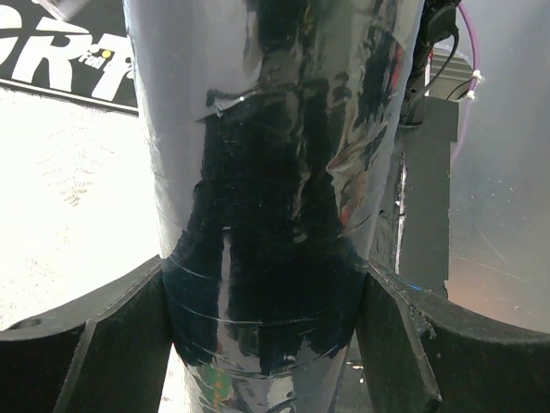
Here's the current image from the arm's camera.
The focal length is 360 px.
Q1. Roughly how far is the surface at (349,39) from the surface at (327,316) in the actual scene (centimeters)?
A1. About 7.1 cm.

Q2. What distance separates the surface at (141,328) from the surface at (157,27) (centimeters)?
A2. About 7.6 cm.

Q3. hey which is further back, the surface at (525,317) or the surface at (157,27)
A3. The surface at (525,317).

